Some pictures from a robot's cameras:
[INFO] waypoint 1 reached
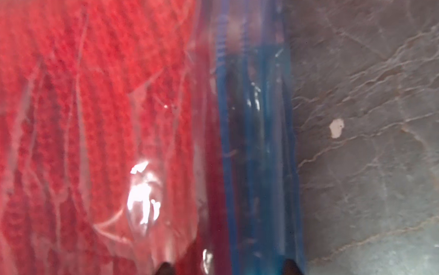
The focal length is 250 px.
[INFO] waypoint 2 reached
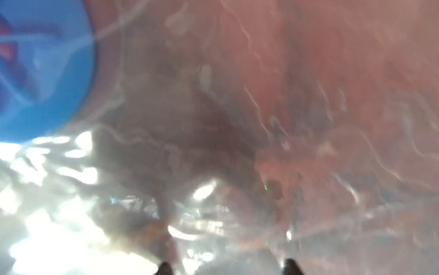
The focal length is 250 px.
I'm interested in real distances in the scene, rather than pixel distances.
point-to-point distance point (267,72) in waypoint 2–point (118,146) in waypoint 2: 6 cm
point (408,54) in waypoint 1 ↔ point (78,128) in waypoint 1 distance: 13 cm
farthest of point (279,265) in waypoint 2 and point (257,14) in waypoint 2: point (279,265) in waypoint 2
